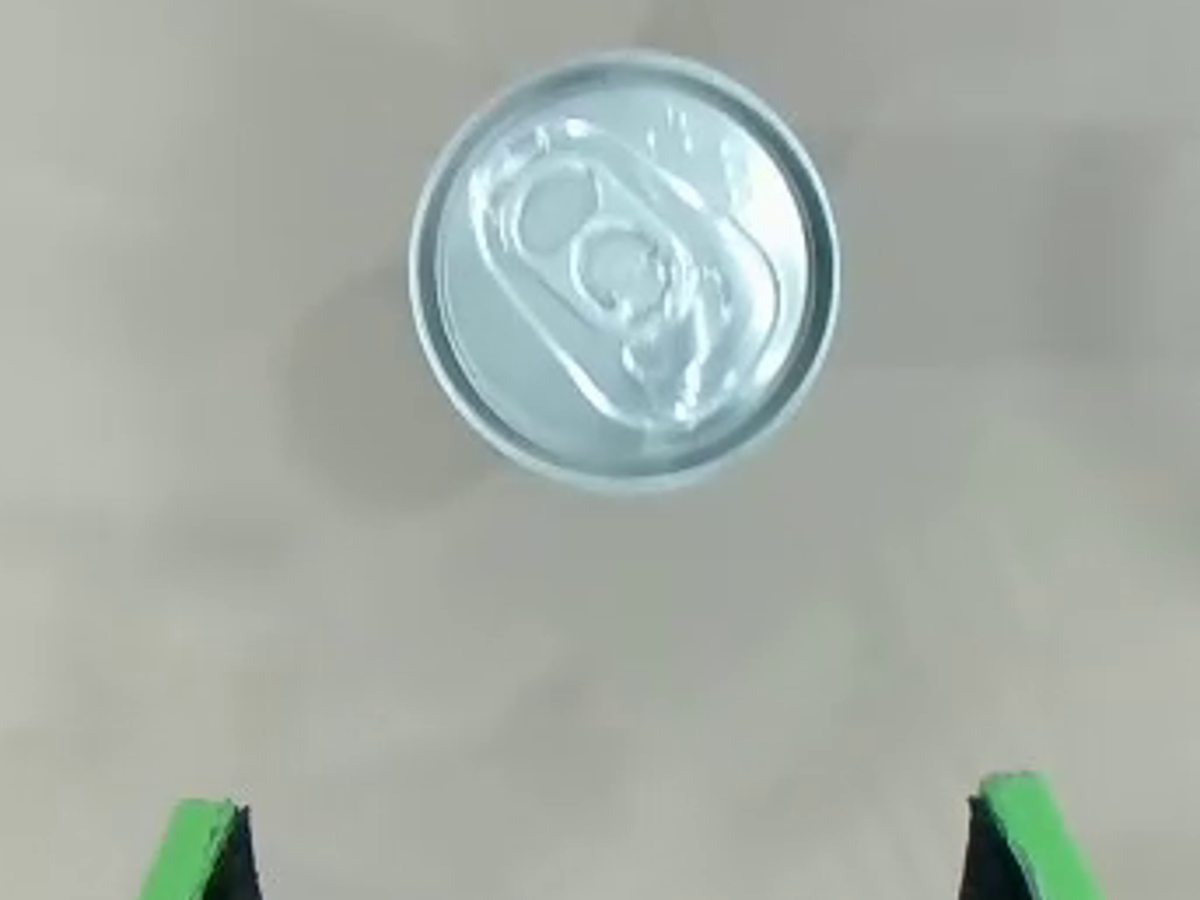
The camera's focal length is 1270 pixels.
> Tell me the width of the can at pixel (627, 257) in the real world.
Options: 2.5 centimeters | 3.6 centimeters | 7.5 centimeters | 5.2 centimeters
5.2 centimeters
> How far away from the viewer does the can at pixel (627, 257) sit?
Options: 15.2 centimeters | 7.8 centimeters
15.2 centimeters
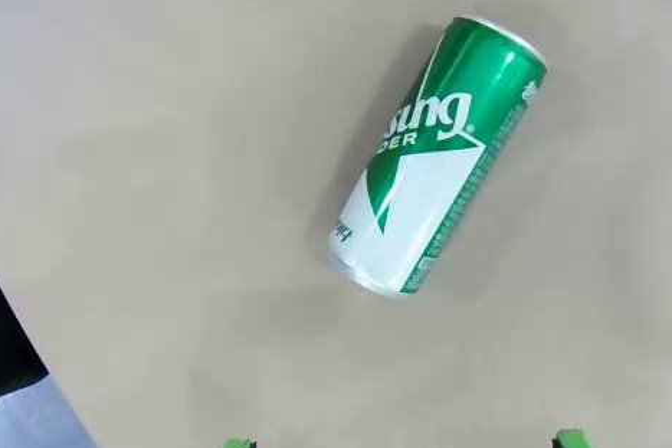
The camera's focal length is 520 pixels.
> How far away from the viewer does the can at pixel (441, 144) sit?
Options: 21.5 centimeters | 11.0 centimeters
21.5 centimeters
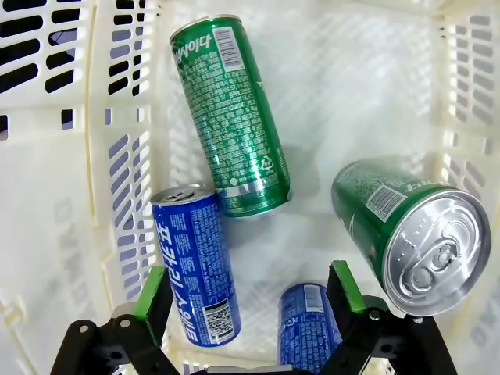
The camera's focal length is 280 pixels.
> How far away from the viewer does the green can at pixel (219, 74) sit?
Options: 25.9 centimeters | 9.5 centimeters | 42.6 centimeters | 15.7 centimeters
15.7 centimeters
